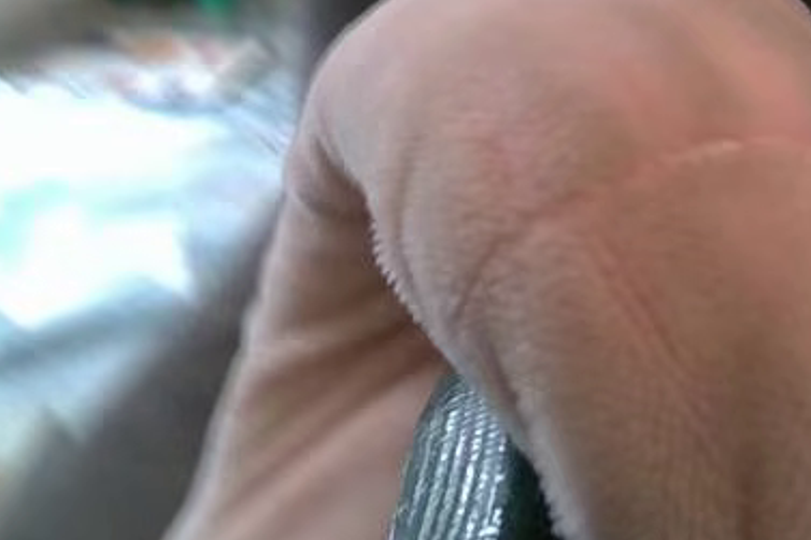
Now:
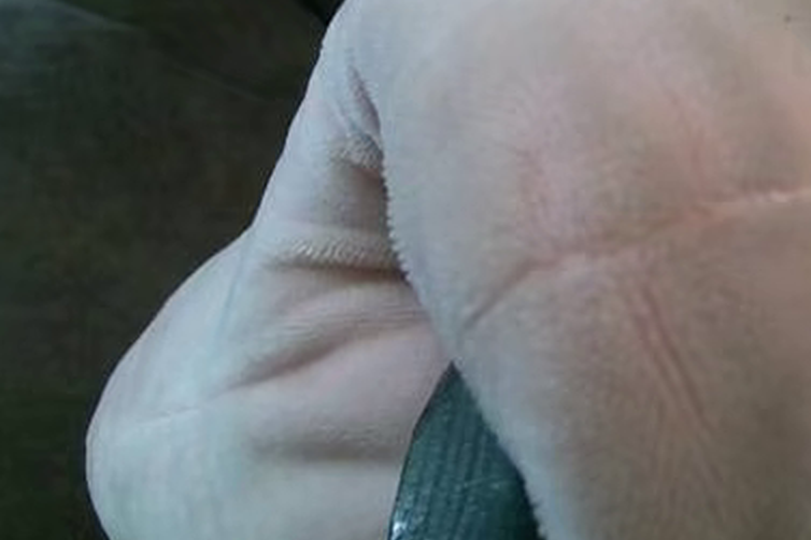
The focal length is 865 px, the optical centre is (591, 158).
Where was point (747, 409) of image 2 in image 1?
moved
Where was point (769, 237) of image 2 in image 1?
moved
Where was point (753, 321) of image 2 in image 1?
moved
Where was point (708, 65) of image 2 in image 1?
moved
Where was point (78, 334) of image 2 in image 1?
out of view
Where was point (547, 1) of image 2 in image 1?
moved
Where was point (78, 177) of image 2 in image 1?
out of view
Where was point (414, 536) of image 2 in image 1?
on the gripper
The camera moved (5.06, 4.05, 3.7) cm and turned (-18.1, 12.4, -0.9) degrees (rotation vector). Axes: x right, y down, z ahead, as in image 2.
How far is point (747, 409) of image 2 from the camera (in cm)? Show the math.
In image 1: it moved, so can't triangulate
Estimated depth ≈ 5.7 cm
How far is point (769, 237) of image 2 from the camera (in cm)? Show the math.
In image 1: it moved, so can't triangulate
Estimated depth ≈ 5.8 cm
